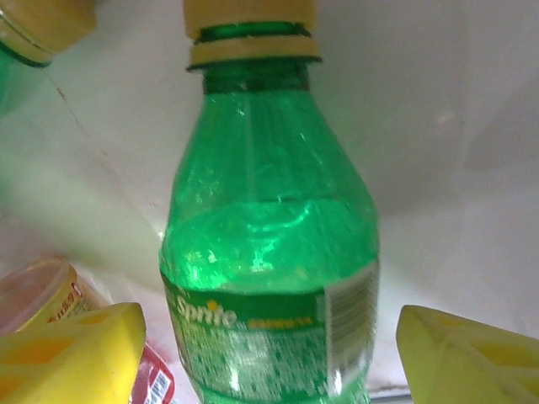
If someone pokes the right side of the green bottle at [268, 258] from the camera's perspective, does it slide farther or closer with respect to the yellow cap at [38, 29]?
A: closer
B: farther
A

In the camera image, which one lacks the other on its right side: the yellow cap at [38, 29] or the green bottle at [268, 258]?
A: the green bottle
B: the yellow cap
A

